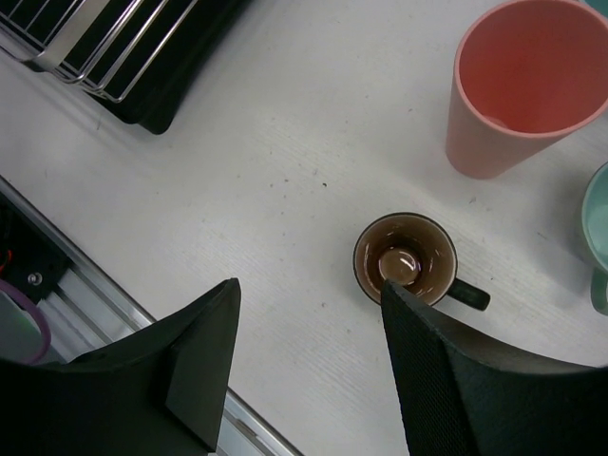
Which way across the photo must the orange cup seen at (530, 81) be dragged so that it reaches the brown cup seen at (404, 249)? Answer right or left.
Left.
Which way does the orange cup seen at (530, 81) have to go in the picture to reach the brown cup seen at (404, 249)? Up or down?
Down.
